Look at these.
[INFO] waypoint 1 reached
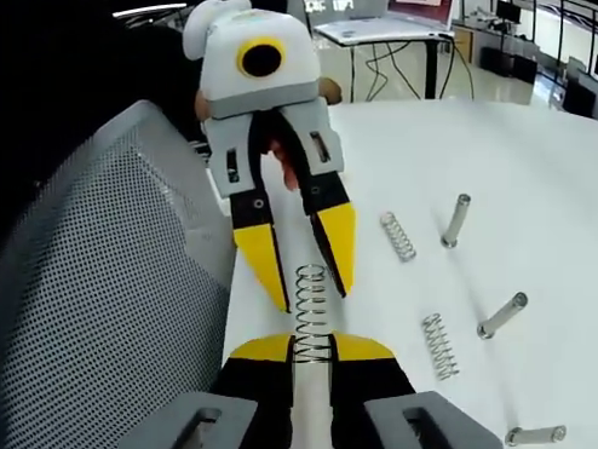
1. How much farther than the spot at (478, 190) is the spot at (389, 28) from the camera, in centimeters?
15.7 cm
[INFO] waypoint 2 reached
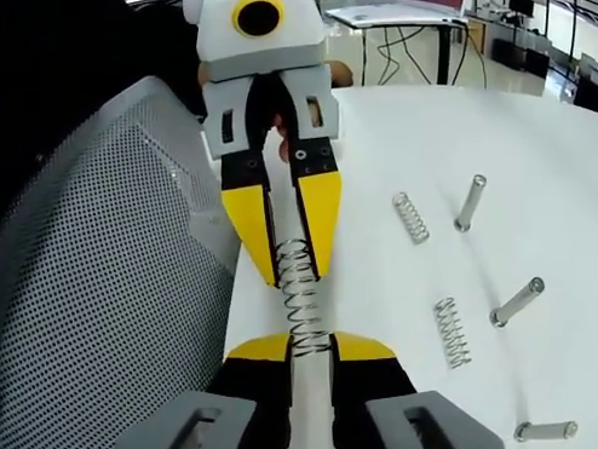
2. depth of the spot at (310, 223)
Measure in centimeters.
11.7 cm
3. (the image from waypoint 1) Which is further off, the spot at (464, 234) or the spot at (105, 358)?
the spot at (464, 234)
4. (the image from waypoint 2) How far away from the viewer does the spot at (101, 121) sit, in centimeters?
15.3 cm
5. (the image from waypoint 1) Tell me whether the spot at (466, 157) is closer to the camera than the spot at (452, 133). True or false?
true
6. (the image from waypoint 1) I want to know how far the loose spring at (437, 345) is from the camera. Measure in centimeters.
15.7 cm
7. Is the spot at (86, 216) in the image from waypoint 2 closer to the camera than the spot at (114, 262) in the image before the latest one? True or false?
true
